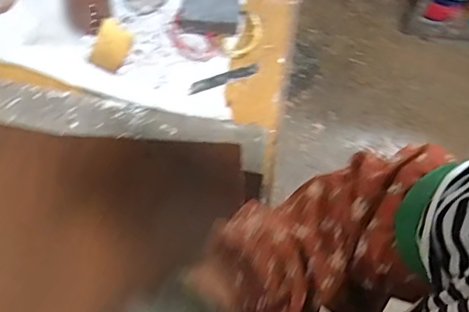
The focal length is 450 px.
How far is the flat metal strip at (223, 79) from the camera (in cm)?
57.6
